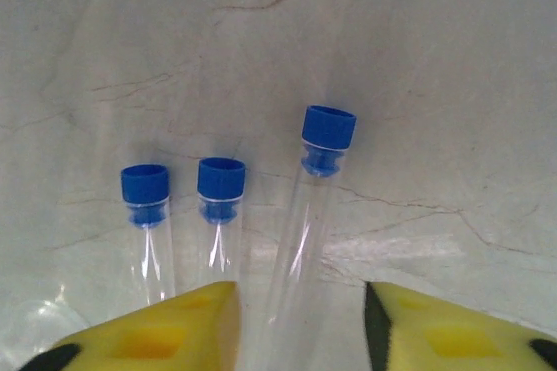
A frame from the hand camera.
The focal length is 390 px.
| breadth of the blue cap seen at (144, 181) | 1.5 cm |
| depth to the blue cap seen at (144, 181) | 13.0 cm |
